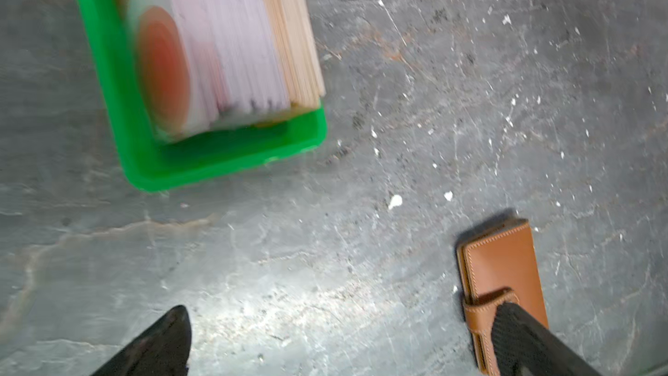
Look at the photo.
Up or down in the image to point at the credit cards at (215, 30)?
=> Up.
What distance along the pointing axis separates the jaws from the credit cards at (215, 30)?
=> ~8.8 centimetres.
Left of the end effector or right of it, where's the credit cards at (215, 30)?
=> Left.
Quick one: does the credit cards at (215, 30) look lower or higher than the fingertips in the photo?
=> Higher.
